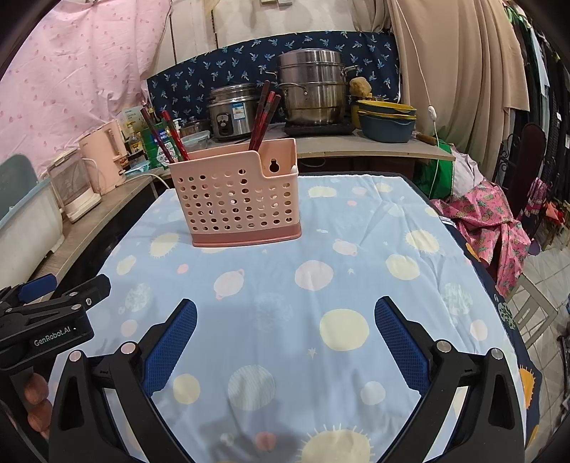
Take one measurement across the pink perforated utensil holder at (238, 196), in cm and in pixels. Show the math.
Physical size ~ 15.8 cm
Edges: (231, 144), (243, 245)
Size in the image = sqrt((243 - 231)**2 + (245 - 144)**2) = 102 px
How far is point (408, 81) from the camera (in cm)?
76.0
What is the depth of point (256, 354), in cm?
20.2
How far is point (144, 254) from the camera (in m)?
0.339
